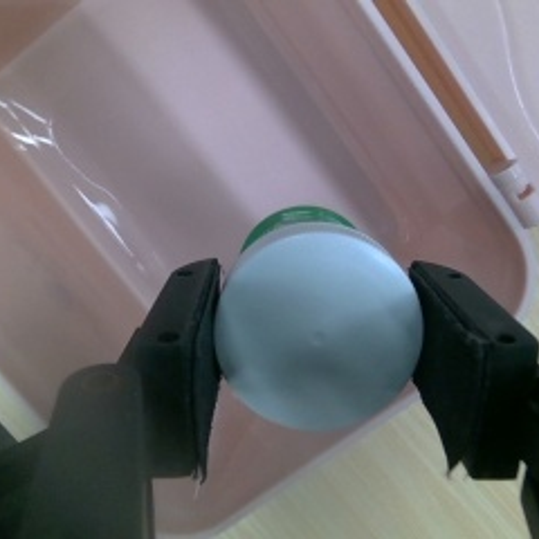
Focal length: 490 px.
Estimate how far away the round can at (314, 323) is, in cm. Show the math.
Physical size ≈ 3.8 cm
Endpoints: (226, 279), (411, 372)
Size in the image = √((411 − 226)² + (372 − 279)²) = 207 px
Distance = focal length × physical size / size in the image = 490 × 3.8 / 207 = 9.0 cm
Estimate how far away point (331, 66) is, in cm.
25.2
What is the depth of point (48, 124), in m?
0.260
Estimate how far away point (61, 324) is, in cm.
20.2
